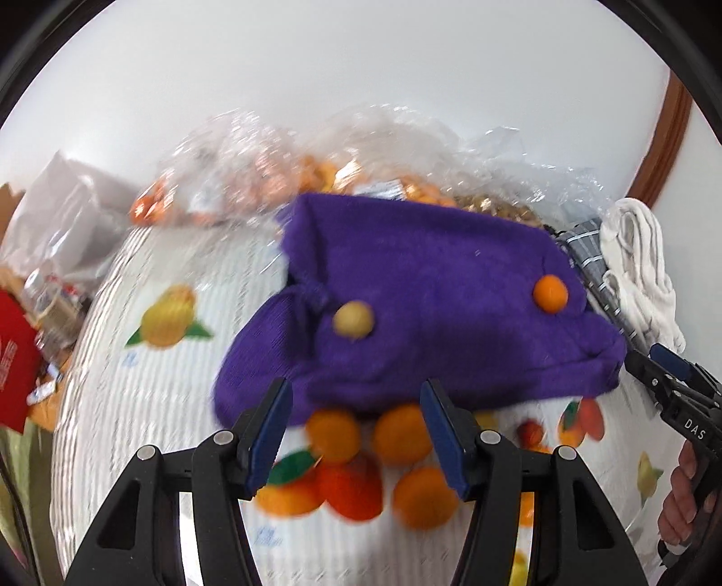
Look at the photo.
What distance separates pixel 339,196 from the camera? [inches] 10.4
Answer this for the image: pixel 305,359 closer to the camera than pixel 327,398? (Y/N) N
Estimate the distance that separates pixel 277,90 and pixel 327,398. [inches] 14.2
